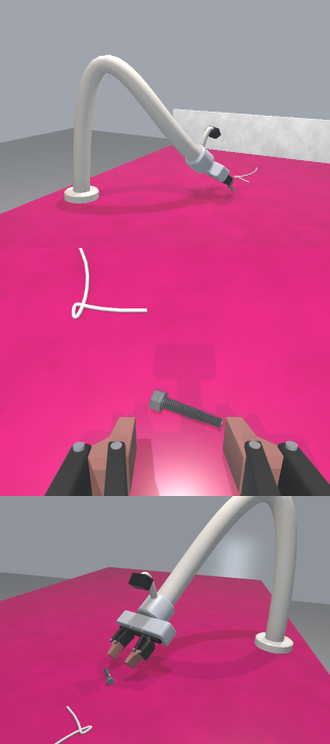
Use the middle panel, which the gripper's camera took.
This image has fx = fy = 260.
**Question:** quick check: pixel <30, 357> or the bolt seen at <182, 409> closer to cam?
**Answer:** the bolt seen at <182, 409>

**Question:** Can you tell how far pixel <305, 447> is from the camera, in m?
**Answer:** 0.157 m

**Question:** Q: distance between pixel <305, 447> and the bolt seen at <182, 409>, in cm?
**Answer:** 7.7 cm

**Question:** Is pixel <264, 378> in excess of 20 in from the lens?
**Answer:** no

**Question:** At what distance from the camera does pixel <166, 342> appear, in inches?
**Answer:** 8.1 in

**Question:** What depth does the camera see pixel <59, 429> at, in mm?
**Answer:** 173 mm

